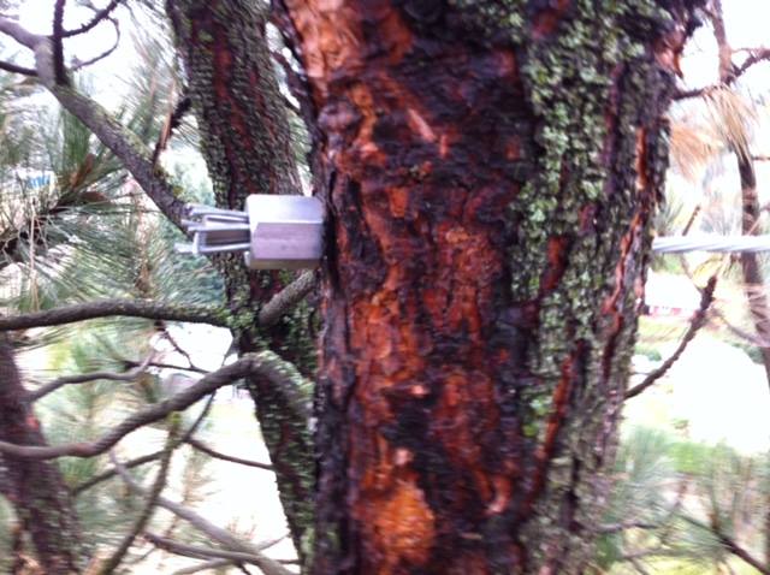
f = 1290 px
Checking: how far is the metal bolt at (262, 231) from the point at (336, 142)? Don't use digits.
Six centimetres

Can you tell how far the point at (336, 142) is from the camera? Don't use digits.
Sixty centimetres

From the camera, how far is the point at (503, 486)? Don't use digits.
Sixty centimetres

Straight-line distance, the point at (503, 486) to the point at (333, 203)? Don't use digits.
Fifteen centimetres

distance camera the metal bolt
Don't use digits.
Sixty-one centimetres

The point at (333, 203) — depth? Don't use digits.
Sixty-one centimetres

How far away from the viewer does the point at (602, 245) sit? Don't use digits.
Fifty-nine centimetres

